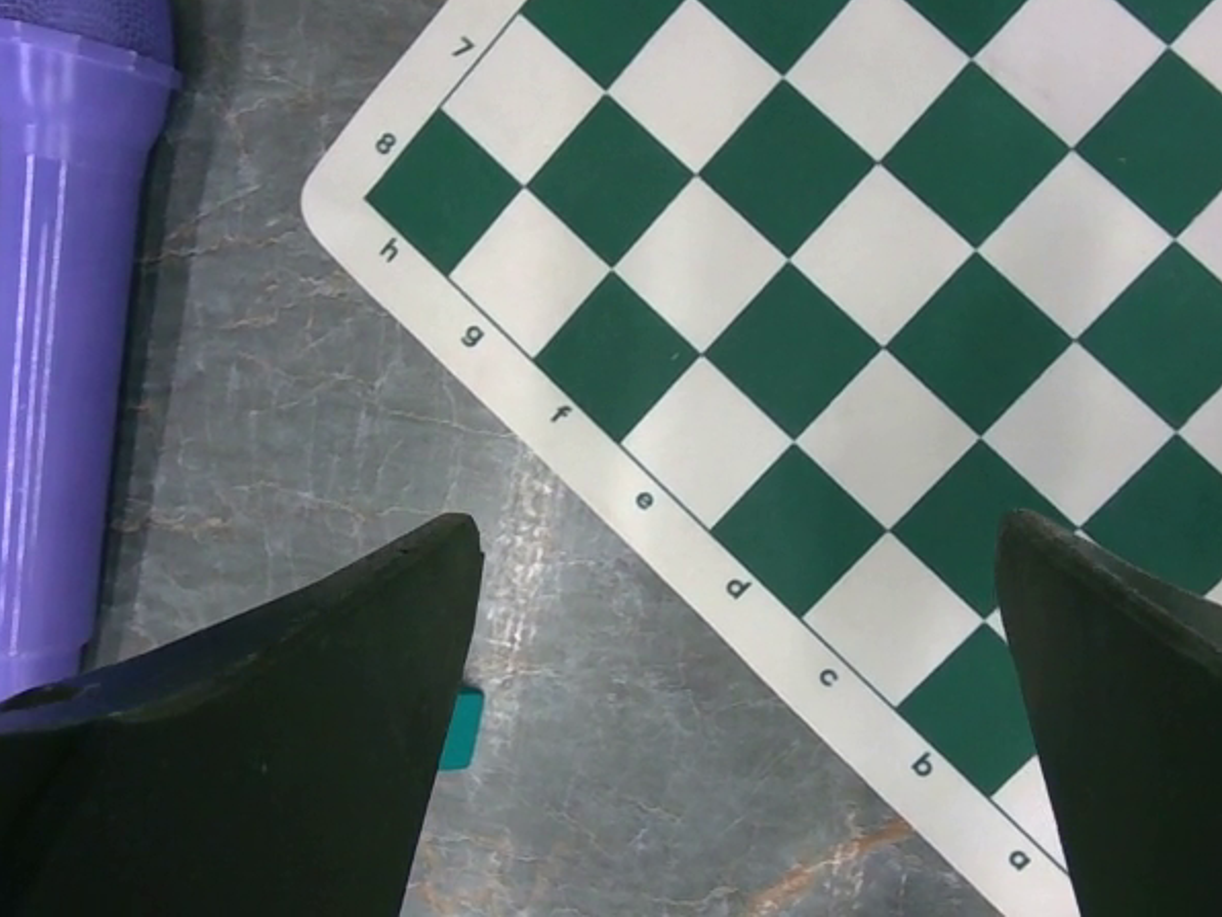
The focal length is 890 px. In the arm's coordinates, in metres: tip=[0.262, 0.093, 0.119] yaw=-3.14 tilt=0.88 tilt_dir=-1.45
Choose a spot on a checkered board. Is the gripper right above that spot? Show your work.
Checkered board: at (897, 230)
Spot straight below the gripper: (794, 482)
Gap right in the image ~ 0.030 m
Gap up in the image ~ 0.071 m
Image right, in the arm's axes = (cos(yaw), sin(yaw)) = (cos(-3.14), sin(-3.14)) = (-1.000, -0.002)
Image up, in the arm's axes = (-sin(yaw), cos(yaw)) = (0.002, -1.000)
Move = gap right * image right + gap up * image up = 0.030 * (-1.000, -0.002) + 0.071 * (0.002, -1.000) = (-0.030, -0.071) m
Target = tip + move = (0.262, 0.093) + (-0.030, -0.071) = (0.232, 0.022) m
Distance to move = sqrt((-0.030)**2 + (-0.071)**2) = 0.077 m
Lined up (within 0.02 m)? 0.077 >= 0.02, so no
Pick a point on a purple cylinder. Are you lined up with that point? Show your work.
Purple cylinder: at (74, 91)
Spot straight below the gripper: (794, 482)
Gap right in the image ~ -0.197 m
Gap up in the image ~ 0.110 m
Image right, in the arm's axes = (cos(yaw), sin(yaw)) = (cos(-3.14), sin(-3.14)) = (-1.000, -0.002)
Image up, in the arm's axes = (-sin(yaw), cos(yaw)) = (0.002, -1.000)
Move = gap right * image right + gap up * image up = -0.197 * (-1.000, -0.002) + 0.110 * (0.002, -1.000) = (0.197, -0.110) m
Target = tip + move = (0.262, 0.093) + (0.197, -0.110) = (0.459, -0.017) m
Distance to move = sqrt(0.197**2 + (-0.110)**2) = 0.226 m
Lined up (within 0.02 m)? 0.226 >= 0.02, so no
